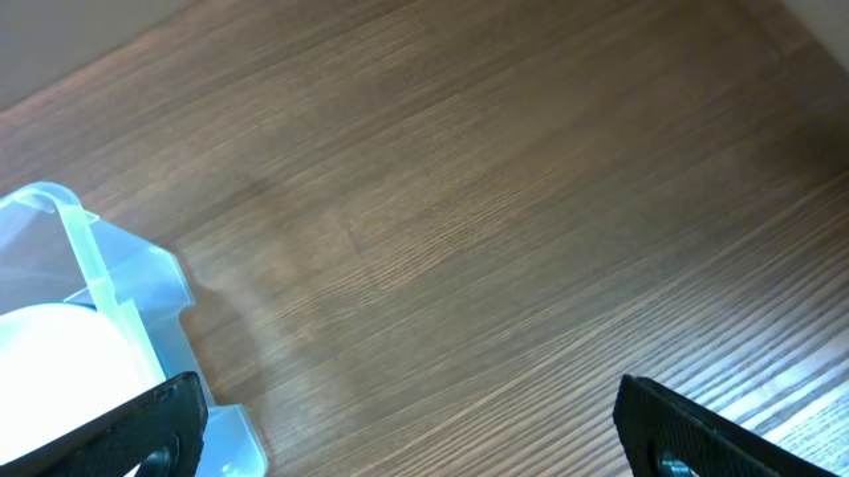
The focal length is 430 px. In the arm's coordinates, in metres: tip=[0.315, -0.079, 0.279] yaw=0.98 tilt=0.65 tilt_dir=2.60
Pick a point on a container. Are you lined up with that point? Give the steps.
Container: pixel (89, 277)
Where the gripper would land if it went straight down: (433, 349)
Error right in the picture ~ -0.219 m
Error up in the picture ~ 0.046 m
Picture right, in the arm's axes = (cos(yaw), sin(yaw)) = (cos(0.98), sin(0.98)) = (0.557, 0.830)
Picture up, in the arm's axes = (-sin(yaw), cos(yaw)) = (-0.830, 0.557)
Move = error right * picture right + error up * picture up = -0.219 * (0.557, 0.830) + 0.046 * (-0.830, 0.557) = (-0.160, -0.156) m
Goal = tip + move = (0.315, -0.079) + (-0.160, -0.156) = (0.155, -0.235) m
Length of the move = sqrt((-0.160)**2 + (-0.156)**2) = 0.223 m
Lined up (within 0.02 m)? 0.223 >= 0.02, so no
